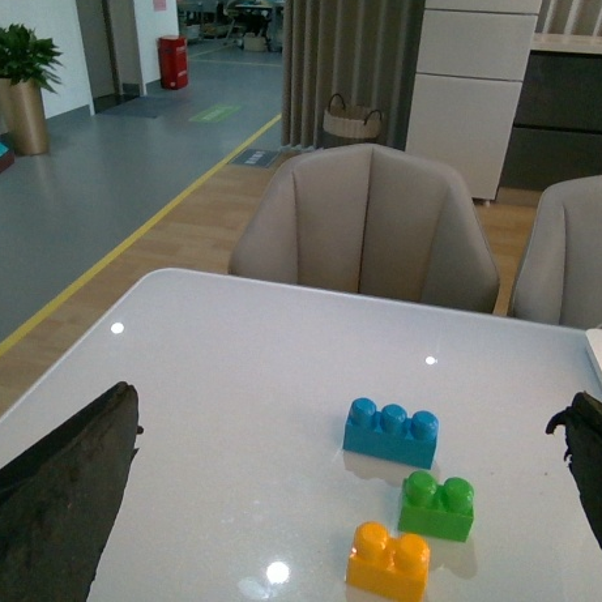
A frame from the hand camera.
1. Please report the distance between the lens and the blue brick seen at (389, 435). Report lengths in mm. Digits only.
535
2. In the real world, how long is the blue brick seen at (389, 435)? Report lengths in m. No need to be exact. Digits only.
0.09
